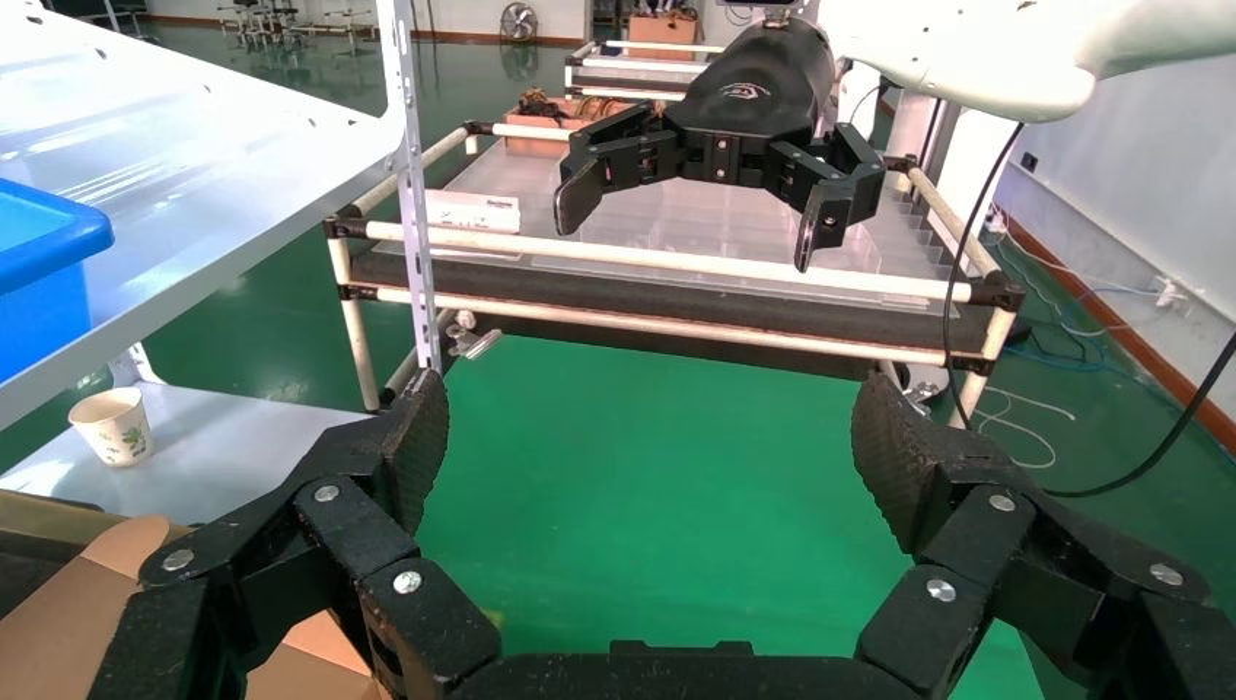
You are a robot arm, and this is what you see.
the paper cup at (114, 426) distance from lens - 77.1 centimeters
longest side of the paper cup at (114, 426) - 9.6 centimeters
